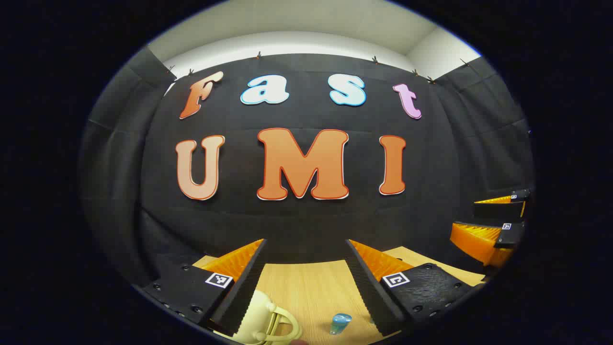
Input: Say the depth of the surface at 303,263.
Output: ~633 millimeters
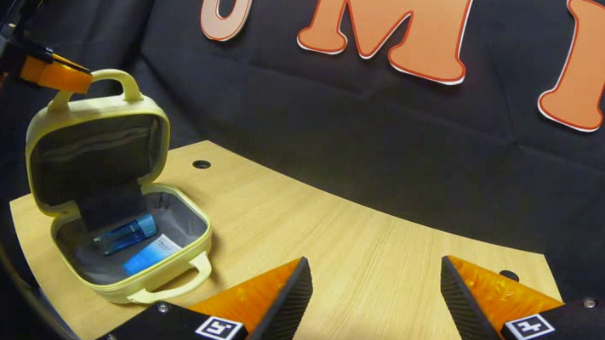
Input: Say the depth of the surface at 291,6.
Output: ~543 millimeters
